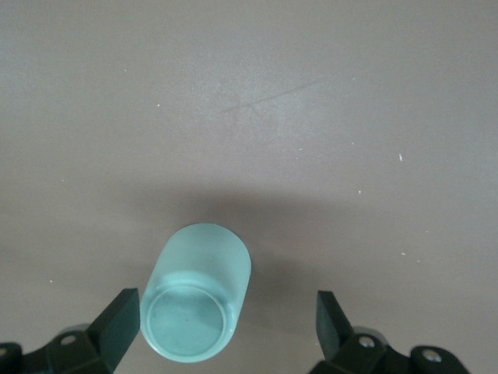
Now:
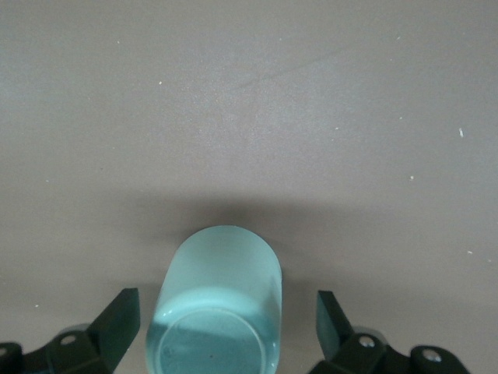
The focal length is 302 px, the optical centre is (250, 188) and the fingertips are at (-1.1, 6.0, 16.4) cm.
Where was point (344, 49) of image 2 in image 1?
[309, 85]
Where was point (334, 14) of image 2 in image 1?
[302, 56]
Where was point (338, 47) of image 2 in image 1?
[305, 83]
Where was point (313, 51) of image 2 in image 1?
[284, 85]
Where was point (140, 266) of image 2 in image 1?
[136, 253]
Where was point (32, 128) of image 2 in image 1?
[51, 136]
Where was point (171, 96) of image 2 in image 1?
[167, 116]
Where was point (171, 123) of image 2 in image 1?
[166, 138]
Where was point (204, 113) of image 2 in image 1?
[193, 131]
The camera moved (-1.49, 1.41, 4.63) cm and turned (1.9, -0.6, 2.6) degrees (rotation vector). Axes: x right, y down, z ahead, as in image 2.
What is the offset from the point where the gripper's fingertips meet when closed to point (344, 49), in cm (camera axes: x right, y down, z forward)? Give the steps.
Match in image 1: (309, 85)
Lens distortion: small
With the camera's turn undone = (309, 85) rotated by (-1.9, 0.6, -2.6) degrees = (307, 93)
Shift in y = 93 - 49 = 44 px
Pixels from centre = 93 - 188 = -95 px
Depth = (focal length * move down - pixels from centre * move ahead) / shift = (302 * 1.41 - (-95) * 4.63) / 44 = (425.82 - (-439.85)) / 44 = 865.67 / 44 = 19.7 cm
Right of the camera = (x - centre x) * depth / focal length = (344 - 250) * 19.7 / 302 = 6.1 cm
Down from the camera = (y - centre y) * depth / focal length = (49 - 188) * 19.7 / 302 = -9.1 cm
Offset = (right, down, depth) - fingertips = (6.1, -9.1, 19.7) - (-1.1, 6.0, 16.4) = (7.2, -15.1, 3.3) cm
Between the fingers? no
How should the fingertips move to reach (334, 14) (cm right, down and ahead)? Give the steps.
Match in image 1: (302, 56)
Lens distortion: small
With the camera's turn undone = (302, 56) rotated by (-1.9, 0.6, -2.6) degrees = (299, 65)
Shift in y = 65 - 14 = 51 px
Pixels from centre = 65 - 188 = -123 px
Depth = (focal length * move down - pixels from centre * move ahead) / shift = (302 * 1.41 - (-123) * 4.63) / 51 = (425.82 - (-569.49)) / 51 = 995.31 / 51 = 19.5 cm
Right of the camera = (x - centre x) * depth / focal length = (334 - 250) * 19.5 / 302 = 5.4 cm
Down from the camera = (y - centre y) * depth / focal length = (14 - 188) * 19.5 / 302 = -11.2 cm
Offset = (right, down, depth) - fingertips = (5.4, -11.2, 19.5) - (-1.1, 6.0, 16.4) = (6.5, -17.2, 3.1) cm
Between the fingers? no
